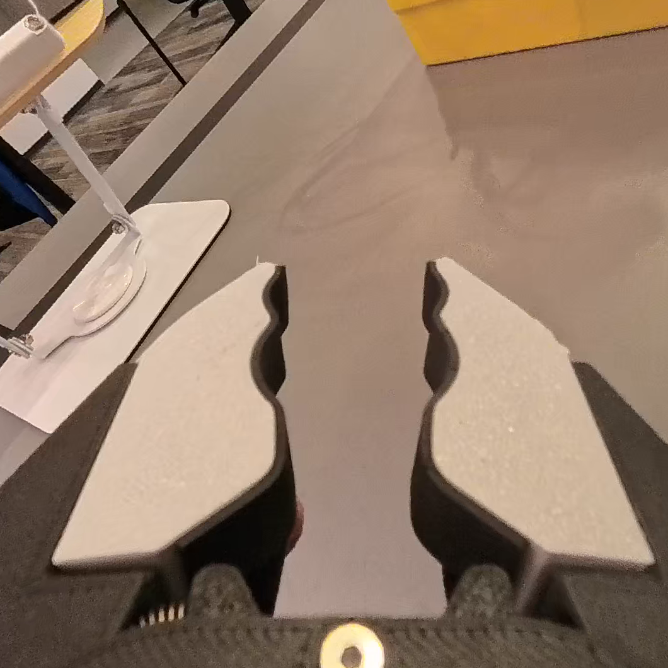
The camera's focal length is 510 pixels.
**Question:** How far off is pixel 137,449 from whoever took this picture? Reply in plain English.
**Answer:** 78 mm from the camera.

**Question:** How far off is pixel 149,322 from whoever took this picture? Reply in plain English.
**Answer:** 388 mm from the camera.

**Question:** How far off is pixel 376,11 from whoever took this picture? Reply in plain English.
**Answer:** 543 mm from the camera.

